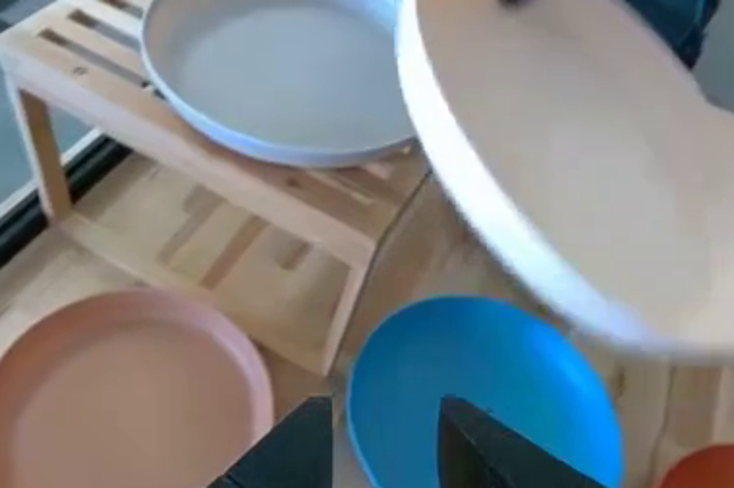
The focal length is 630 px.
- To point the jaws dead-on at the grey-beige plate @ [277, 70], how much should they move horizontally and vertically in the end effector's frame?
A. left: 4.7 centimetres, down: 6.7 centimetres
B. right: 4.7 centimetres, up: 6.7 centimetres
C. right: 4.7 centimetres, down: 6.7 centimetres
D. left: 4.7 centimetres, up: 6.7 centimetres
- D
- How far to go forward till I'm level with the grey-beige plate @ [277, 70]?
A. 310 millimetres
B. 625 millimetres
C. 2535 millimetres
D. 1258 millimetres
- A
